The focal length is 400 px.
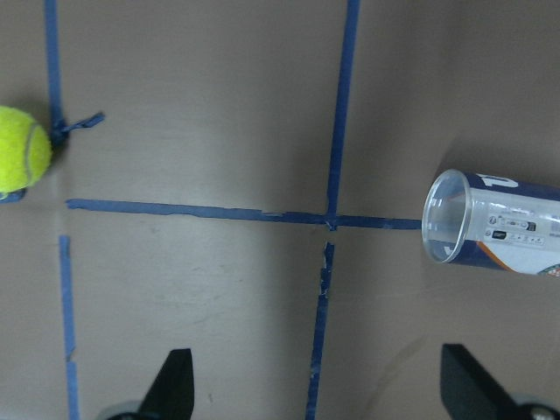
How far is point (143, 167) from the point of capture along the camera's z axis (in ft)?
1.16

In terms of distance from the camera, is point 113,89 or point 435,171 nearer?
point 113,89

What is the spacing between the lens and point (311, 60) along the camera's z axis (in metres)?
0.34

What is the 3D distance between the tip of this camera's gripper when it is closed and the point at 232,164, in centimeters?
22.4

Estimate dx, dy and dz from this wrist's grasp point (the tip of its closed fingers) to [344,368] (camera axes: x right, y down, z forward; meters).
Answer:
(0.049, 0.102, 0.247)

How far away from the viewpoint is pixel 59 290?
1.244 feet

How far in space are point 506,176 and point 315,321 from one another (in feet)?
0.73

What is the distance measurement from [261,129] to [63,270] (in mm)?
225

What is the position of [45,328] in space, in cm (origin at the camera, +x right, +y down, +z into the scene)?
(-22.9, 11.5, 38.8)

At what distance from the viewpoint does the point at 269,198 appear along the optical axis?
363 millimetres

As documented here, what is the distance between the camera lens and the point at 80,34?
32.6 centimetres

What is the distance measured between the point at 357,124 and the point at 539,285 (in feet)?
0.79

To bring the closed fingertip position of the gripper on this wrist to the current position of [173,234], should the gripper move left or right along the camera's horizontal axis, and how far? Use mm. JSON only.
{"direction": "left", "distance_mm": 112}

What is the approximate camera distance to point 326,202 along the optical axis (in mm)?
365

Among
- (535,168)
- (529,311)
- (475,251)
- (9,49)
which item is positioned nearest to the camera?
(475,251)

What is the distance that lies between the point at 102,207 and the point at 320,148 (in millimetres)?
200

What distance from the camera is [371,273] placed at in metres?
0.38

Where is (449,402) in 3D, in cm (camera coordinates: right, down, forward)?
(5.7, 6.6, 13.8)

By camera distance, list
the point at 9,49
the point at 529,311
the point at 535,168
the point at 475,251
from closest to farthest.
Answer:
the point at 475,251 < the point at 9,49 < the point at 535,168 < the point at 529,311

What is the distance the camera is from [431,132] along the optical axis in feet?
1.16

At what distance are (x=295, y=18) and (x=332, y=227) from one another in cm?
17.9

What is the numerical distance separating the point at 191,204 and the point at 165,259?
0.06 m

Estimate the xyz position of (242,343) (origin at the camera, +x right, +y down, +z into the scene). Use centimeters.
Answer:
(-4.0, 13.2, 39.8)

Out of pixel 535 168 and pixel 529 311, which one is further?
pixel 529 311

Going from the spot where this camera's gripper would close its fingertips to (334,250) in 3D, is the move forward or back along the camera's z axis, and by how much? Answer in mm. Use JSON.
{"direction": "forward", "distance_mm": 216}

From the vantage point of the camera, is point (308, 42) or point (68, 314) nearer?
point (308, 42)

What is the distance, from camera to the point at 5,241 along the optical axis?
14.41 inches
